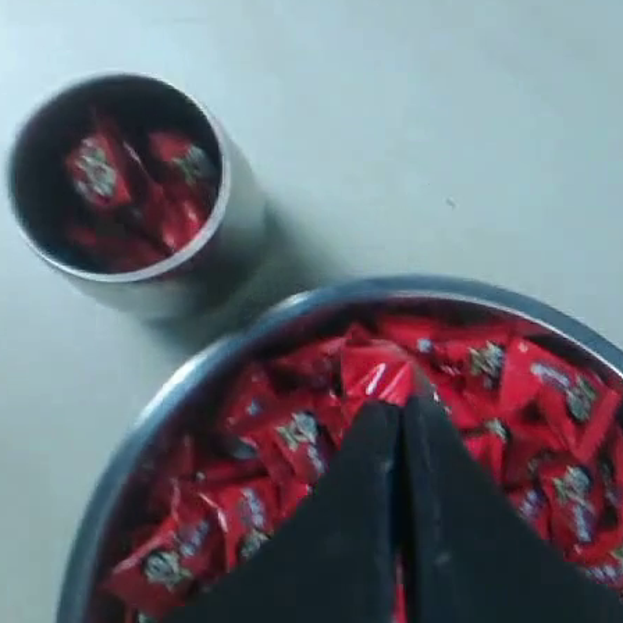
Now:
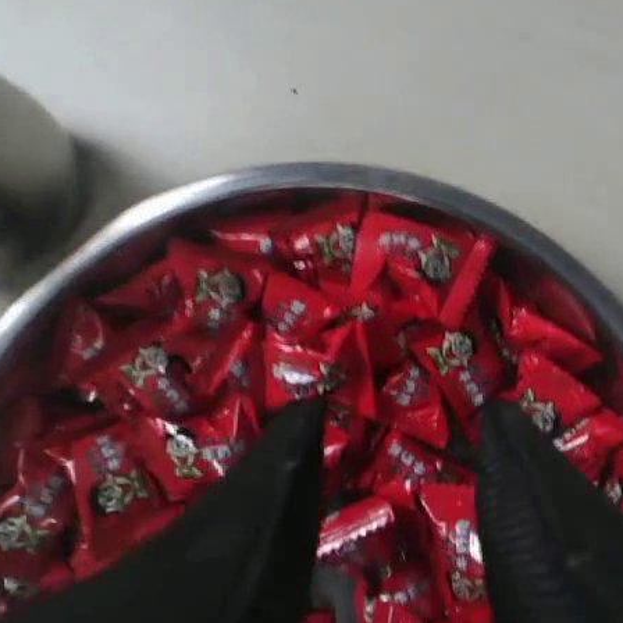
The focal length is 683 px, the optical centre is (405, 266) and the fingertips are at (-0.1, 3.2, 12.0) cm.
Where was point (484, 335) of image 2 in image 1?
[596, 475]
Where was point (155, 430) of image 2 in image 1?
[303, 496]
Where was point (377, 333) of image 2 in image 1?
[511, 452]
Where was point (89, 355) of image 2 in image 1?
[253, 410]
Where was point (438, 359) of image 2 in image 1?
[559, 489]
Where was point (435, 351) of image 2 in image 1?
[559, 481]
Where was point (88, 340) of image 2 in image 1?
[254, 395]
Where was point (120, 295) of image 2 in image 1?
[290, 362]
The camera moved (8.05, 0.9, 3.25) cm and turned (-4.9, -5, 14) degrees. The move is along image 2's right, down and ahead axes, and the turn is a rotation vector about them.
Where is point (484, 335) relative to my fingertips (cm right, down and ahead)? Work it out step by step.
In image 1: (596, 475)
Lens distortion: small
With the camera's turn undone = (596, 475) rotated by (4.9, 5, -14) degrees = (696, 359)
Parallax in x = 696 - 484 = 212 px
Pixels from centre = 696 - 405 = 291 px
Depth = (focal length × move right - pixels from centre × move ahead) / parallax = (683 × 8.05 - 291 × 3.25) / 212 = (5498.15 - 945.75) / 212 = 4552.4 / 212 = 21.5 cm
Right of the camera = (x - centre x) × depth / focal length = (484 - 405) × 21.5 / 683 = 2.5 cm
Down from the camera = (y - centre y) × depth / focal length = (335 - 266) × 21.5 / 683 = 2.2 cm
Offset = (right, down, depth) - fingertips = (2.5, 2.2, 21.5) - (-0.1, 3.2, 12.0) = (2.6, -1.0, 9.5) cm
Between the fingers? no
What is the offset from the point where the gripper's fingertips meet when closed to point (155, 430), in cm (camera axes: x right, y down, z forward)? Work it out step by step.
In image 1: (303, 496)
Lens distortion: small
With the camera's turn undone = (303, 496) rotated by (4.9, 5, -14) degrees = (414, 442)
Parallax in x = 414 - 155 = 259 px
Pixels from centre = 414 - 405 = 9 px
Depth = (focal length × move right - pixels from centre × move ahead) / parallax = (683 × 8.05 - 9 × 3.25) / 259 = (5498.15 - 29.25) / 259 = 5468.9 / 259 = 21.1 cm
Right of the camera = (x - centre x) × depth / focal length = (155 - 405) × 21.1 / 683 = -7.7 cm
Down from the camera = (y - centre y) × depth / focal length = (430 - 266) × 21.1 / 683 = 5.1 cm
Offset = (right, down, depth) - fingertips = (-7.7, 5.1, 21.1) - (-0.1, 3.2, 12.0) = (-7.6, 1.9, 9.1) cm
Between the fingers? no
